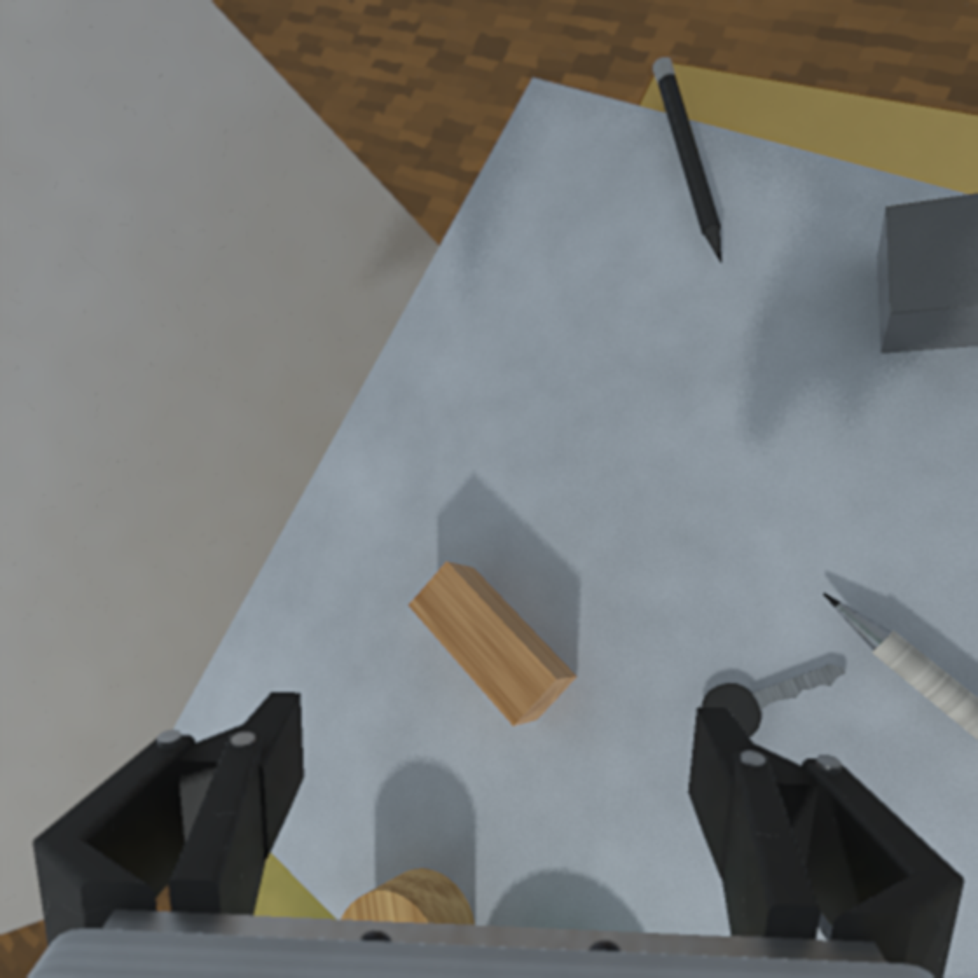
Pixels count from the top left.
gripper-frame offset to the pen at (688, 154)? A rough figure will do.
7 centimeters to the right / 15 centimeters up / 14 centimeters forward
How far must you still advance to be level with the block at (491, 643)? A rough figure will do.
7 centimeters
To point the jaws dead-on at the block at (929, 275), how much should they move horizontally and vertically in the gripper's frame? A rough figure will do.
12 centimeters to the right / 11 centimeters up
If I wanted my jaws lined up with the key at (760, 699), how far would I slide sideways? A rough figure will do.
8 centimeters to the right
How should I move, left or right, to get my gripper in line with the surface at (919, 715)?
right
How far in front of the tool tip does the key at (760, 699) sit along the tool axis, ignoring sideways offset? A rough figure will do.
6 centimeters
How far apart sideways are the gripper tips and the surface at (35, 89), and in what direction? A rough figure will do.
26 centimeters to the left
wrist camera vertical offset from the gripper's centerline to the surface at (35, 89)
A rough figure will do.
21 centimeters up
